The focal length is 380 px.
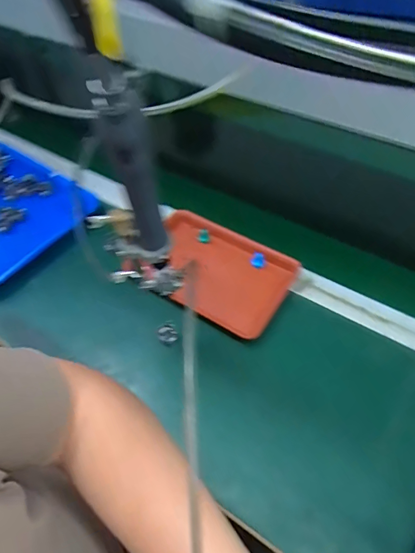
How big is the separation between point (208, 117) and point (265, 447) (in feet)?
3.34

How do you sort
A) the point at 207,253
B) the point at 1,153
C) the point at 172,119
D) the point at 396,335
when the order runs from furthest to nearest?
the point at 172,119
the point at 1,153
the point at 207,253
the point at 396,335

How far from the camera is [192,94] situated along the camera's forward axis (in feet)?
1.42

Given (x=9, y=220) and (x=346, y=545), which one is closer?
(x=346, y=545)

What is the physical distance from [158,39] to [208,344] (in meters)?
0.36

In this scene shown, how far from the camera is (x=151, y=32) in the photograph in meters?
0.24

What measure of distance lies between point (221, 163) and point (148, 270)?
3.686 ft

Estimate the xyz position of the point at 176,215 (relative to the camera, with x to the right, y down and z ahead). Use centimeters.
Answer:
(-5.4, -10.8, 68.1)

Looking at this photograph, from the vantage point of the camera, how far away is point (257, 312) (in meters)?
0.58

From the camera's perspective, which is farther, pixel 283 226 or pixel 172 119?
pixel 172 119

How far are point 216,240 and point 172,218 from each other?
0.304ft

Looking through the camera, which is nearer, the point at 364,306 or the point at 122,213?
the point at 122,213

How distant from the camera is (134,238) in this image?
40.3cm

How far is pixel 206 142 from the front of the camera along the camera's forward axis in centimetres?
133.5

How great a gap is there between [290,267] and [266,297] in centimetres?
6.4

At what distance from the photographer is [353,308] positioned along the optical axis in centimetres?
58.2

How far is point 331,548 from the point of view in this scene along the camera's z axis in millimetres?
410

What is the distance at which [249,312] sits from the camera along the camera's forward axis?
0.59m

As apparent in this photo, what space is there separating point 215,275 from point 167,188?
1.535 feet

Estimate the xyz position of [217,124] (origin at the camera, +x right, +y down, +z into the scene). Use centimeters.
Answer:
(3.2, -50.0, 126.3)

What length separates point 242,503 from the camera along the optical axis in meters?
0.44

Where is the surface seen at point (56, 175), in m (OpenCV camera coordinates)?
(-0.288, -0.192, 0.734)

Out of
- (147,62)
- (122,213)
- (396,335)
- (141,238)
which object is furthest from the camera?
(396,335)
